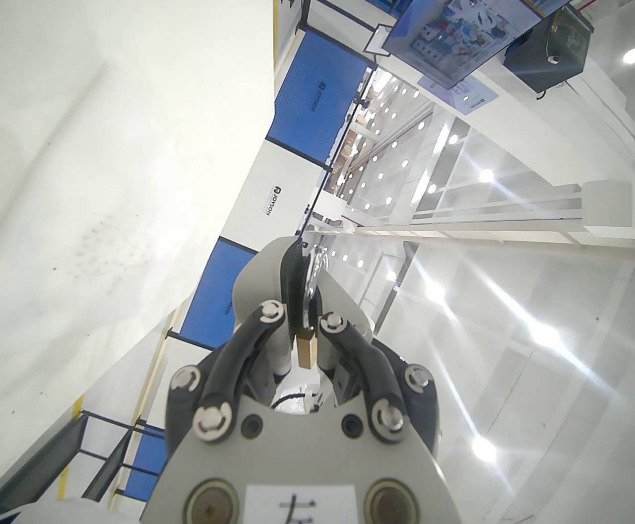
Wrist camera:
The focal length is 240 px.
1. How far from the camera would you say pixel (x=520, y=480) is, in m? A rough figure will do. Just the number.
5.1
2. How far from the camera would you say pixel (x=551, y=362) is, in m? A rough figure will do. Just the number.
5.6
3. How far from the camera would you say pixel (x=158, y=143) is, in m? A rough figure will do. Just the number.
0.2
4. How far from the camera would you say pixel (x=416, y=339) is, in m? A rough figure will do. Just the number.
7.7
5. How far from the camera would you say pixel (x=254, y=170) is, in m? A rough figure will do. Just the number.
3.1
